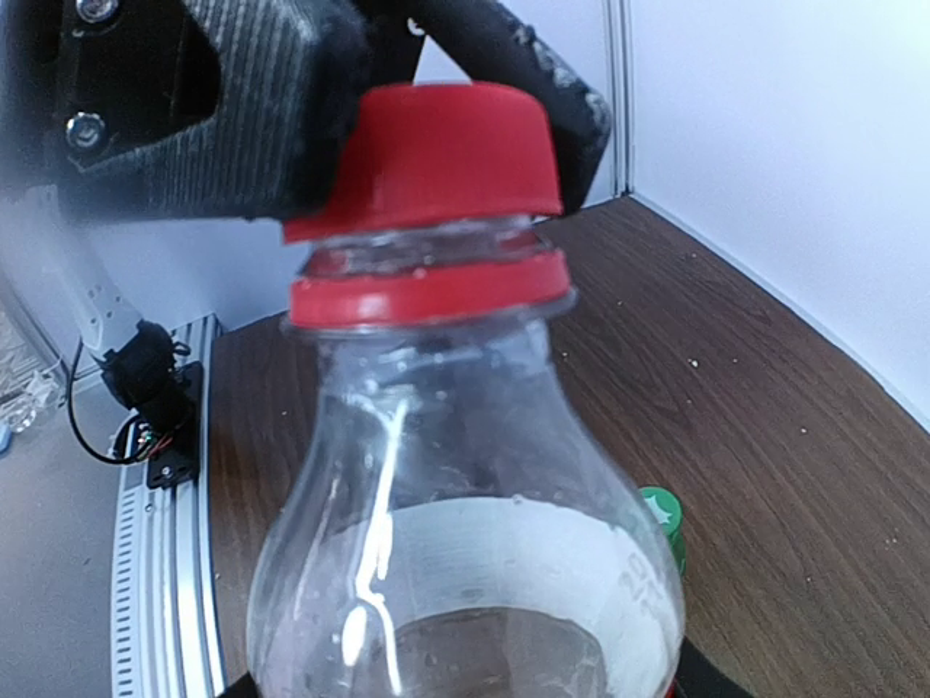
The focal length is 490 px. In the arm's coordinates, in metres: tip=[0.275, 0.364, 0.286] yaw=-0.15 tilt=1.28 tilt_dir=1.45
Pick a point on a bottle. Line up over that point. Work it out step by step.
Bottle: pixel (459, 546)
Going straight down, the gripper lands at: (480, 610)
Offset right in the picture ≈ 0.004 m
Offset up in the picture ≈ -0.007 m, after correcting for the viewing angle (in raw pixels, the point is above the landing spot)
Picture right, in the arm's axes = (cos(yaw), sin(yaw)) = (cos(-0.15), sin(-0.15)) = (0.989, -0.149)
Picture up, in the arm's axes = (-sin(yaw), cos(yaw)) = (0.149, 0.989)
Move = offset right · picture right + offset up · picture up = 0.004 · (0.989, -0.149) + (-0.007) · (0.149, 0.989) = (0.003, -0.008) m
New position = tip + move = (0.275, 0.364) + (0.003, -0.008) = (0.278, 0.356) m
Length of the move = √(0.003² + (-0.008)²) = 0.009 m
Lined up before the move (within 0.02 m)? 0.009 < 0.02, so yes
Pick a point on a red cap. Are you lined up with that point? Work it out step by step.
Red cap: pixel (438, 153)
Going straight down, the gripper lands at: (480, 610)
Offset right in the picture ≈ 0.007 m, after correcting for the viewing angle (in raw pixels, the point is left of the landing spot)
Offset up in the picture ≈ 0.020 m
Picture right, in the arm's axes = (cos(yaw), sin(yaw)) = (cos(-0.15), sin(-0.15)) = (0.989, -0.149)
Picture up, in the arm's axes = (-sin(yaw), cos(yaw)) = (0.149, 0.989)
Move = offset right · picture right + offset up · picture up = 0.007 · (0.989, -0.149) + 0.020 · (0.149, 0.989) = (0.010, 0.019) m
New position = tip + move = (0.275, 0.364) + (0.010, 0.019) = (0.285, 0.383) m
Length of the move = √(0.010² + 0.019²) = 0.021 m
Lined up (within 0.02 m)? 0.021 ≥ 0.02, so no
